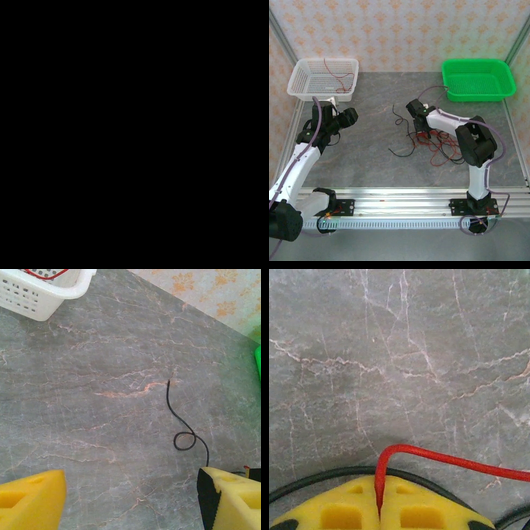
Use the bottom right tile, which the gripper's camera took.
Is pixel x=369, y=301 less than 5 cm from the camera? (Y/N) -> N.
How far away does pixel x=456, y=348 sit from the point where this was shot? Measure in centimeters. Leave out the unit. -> 12.2
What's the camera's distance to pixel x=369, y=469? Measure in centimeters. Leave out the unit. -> 11.1
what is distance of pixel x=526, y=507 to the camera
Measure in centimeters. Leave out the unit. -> 13.9
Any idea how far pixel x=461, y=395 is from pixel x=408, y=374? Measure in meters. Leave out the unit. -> 0.027
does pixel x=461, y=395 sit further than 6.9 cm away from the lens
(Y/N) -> Y.
